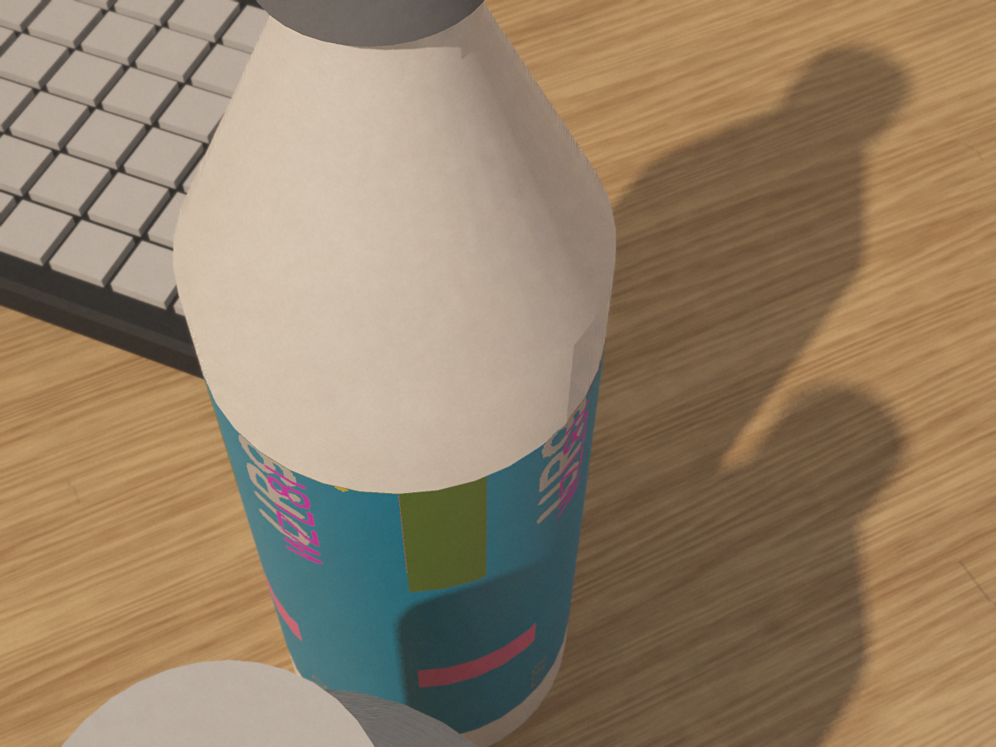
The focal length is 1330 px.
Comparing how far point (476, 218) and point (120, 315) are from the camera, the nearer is point (476, 218).
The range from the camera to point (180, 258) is 19.1 cm.
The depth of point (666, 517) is 33.4 cm.
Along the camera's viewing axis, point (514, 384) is 18.2 cm out.
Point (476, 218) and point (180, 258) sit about 4.8 cm from each other.
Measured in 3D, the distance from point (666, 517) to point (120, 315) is 15.1 cm.
